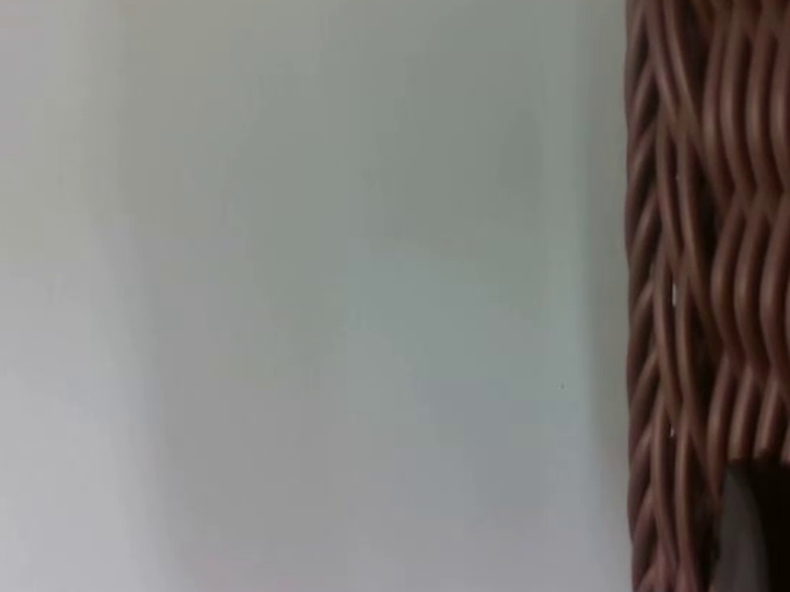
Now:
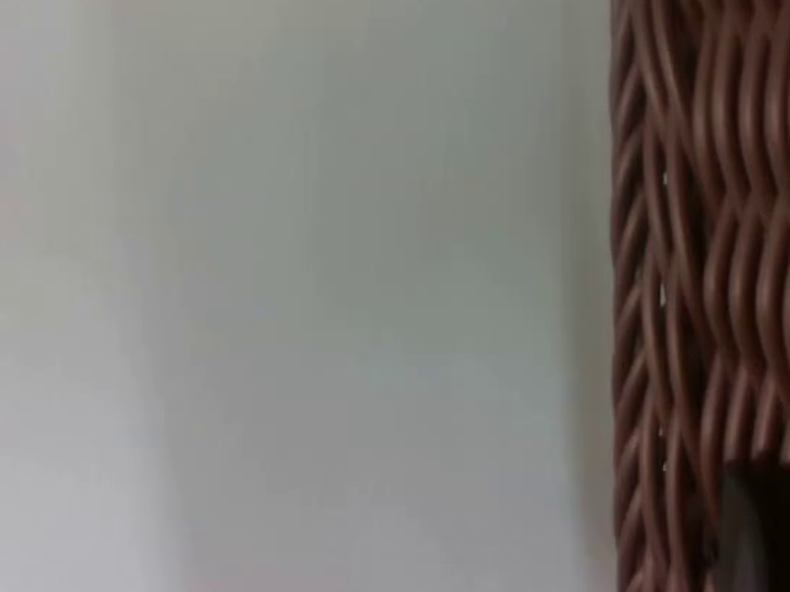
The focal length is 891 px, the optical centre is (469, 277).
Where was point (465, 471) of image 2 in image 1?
[471, 366]
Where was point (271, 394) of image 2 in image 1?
[286, 282]
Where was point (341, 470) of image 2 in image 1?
[352, 358]
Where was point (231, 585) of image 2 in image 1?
[246, 461]
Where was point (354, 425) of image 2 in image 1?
[365, 316]
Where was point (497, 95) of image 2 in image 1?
out of view
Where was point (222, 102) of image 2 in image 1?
out of view
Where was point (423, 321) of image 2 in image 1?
[433, 219]
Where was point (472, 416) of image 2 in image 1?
[479, 313]
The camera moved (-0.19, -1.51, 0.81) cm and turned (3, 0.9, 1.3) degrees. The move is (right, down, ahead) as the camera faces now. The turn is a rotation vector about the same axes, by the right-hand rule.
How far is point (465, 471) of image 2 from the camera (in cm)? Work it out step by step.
Same point in image 1: (471, 366)
Lens distortion: small
Corrected for the turn = (471, 366) rotated by (-3, -0.9, -1.3) degrees = (460, 414)
Parallax in y = 414 − 471 = -57 px
Pixels from centre = 414 − 277 = 137 px
Depth = (focal length × move down − pixels from centre × move ahead) / parallax = (891 × (-1.51) − 137 × 0.81) / (-57) = (-1345.41 − 110.97) / (-57) = -1456.38 / (-57) = 25.6 cm
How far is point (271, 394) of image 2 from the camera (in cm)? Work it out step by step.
Same point in image 1: (286, 282)
Lens distortion: small
Corrected for the turn = (286, 282) rotated by (-3, -0.9, -1.3) degrees = (272, 333)
Parallax in y = 333 − 394 = -61 px
Pixels from centre = 333 − 277 = 56 px
Depth = (focal length × move down − pixels from centre × move ahead) / parallax = (891 × (-1.51) − 56 × 0.81) / (-61) = (-1345.41 − 45.36) / (-61) = -1390.77 / (-61) = 22.8 cm
